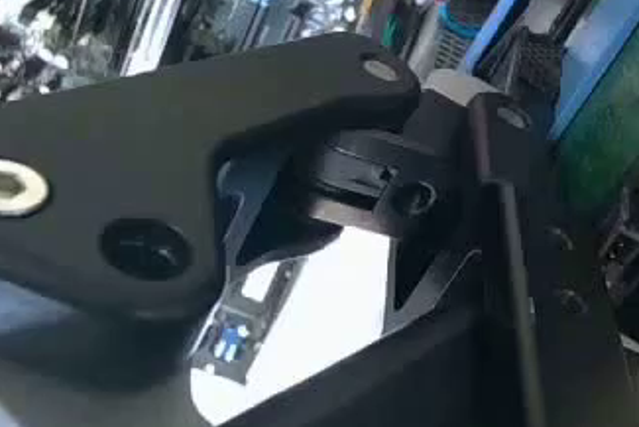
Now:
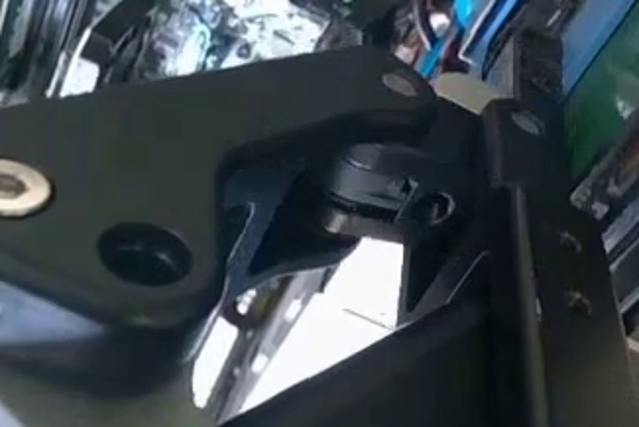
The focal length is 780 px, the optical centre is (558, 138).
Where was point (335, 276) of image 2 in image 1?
hidden
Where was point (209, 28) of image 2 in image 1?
out of view
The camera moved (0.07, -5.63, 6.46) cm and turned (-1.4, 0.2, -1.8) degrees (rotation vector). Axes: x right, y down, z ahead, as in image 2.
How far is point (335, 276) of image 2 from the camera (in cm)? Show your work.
Same point in image 1: hidden, so can't triangulate
Depth by eye: about 26.5 cm
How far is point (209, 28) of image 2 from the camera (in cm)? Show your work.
Same point in image 1: out of view, so can't triangulate
Depth by eye: about 36.9 cm
